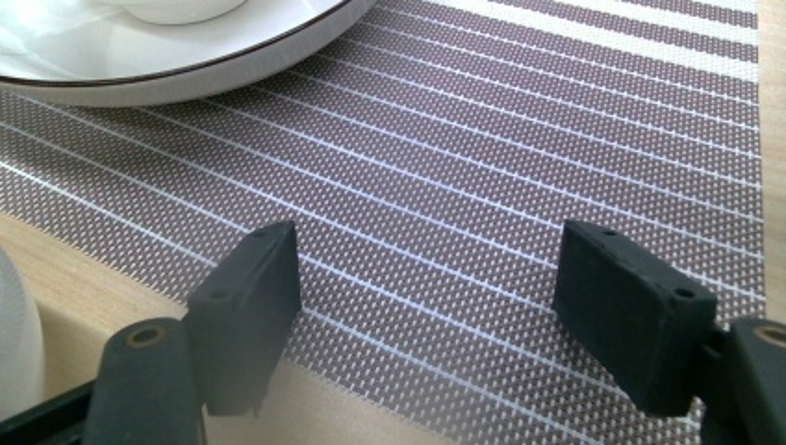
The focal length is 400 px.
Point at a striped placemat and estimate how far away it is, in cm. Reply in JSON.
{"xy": [486, 119], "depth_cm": 13.9}
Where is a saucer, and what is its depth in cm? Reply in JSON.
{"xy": [88, 58], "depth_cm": 14.6}
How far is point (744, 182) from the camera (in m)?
0.124
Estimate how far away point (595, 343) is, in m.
0.078
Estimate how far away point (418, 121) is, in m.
0.139
